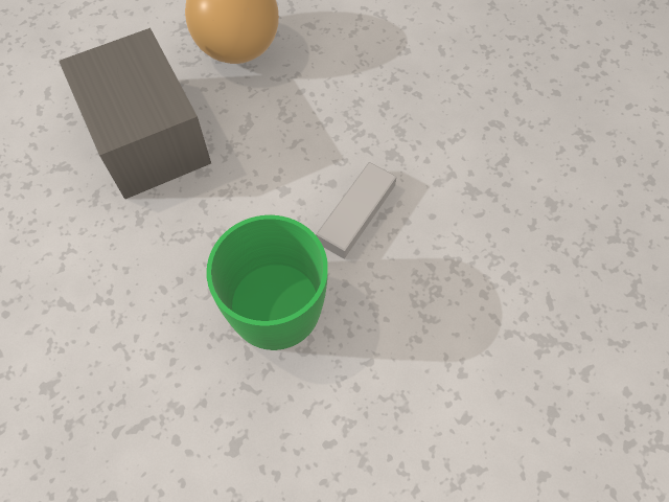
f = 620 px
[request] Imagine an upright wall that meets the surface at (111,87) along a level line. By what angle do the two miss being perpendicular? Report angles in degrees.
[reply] 0 deg
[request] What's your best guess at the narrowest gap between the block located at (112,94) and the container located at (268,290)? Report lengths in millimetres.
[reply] 71 millimeters
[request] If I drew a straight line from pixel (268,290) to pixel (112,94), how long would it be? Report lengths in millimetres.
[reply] 135 millimeters
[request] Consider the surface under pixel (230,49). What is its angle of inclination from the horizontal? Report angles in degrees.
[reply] 90 deg
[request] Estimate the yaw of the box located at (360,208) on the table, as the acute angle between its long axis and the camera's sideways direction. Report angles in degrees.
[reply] 58 deg
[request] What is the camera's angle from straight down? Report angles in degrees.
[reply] 26 deg
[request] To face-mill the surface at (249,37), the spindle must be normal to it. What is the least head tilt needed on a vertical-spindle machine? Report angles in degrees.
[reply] 76 deg
